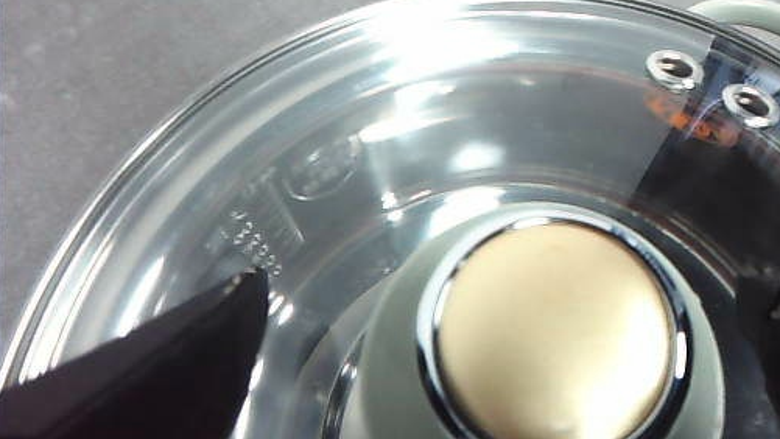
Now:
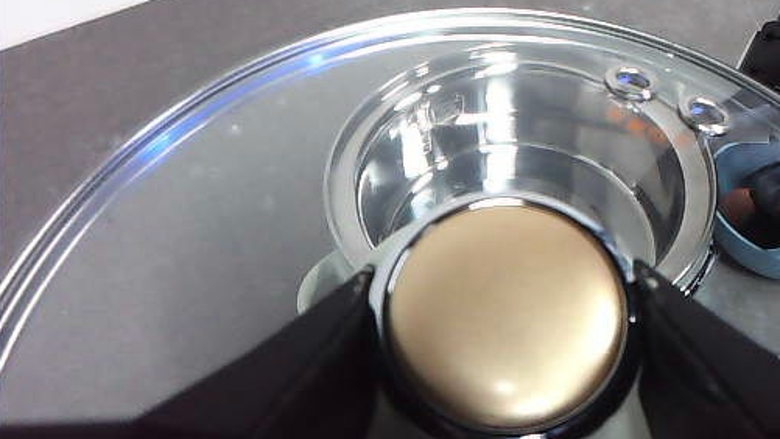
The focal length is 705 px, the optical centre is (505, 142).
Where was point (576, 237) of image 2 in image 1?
moved
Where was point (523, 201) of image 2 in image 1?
moved
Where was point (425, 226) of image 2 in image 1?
moved
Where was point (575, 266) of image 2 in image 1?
moved
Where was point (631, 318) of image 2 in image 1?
on the gripper
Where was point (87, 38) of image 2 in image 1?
out of view
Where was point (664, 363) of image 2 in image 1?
on the gripper
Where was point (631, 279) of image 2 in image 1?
on the gripper
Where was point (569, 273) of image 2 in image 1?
moved
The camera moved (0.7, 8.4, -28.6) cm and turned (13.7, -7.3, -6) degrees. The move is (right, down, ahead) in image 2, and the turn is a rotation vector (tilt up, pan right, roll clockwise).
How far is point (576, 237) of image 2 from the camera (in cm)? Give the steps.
Match in image 1: it moved, so can't triangulate
Estimated depth ≈ 11.3 cm
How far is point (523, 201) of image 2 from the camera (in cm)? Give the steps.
Match in image 1: it moved, so can't triangulate
Estimated depth ≈ 11.8 cm
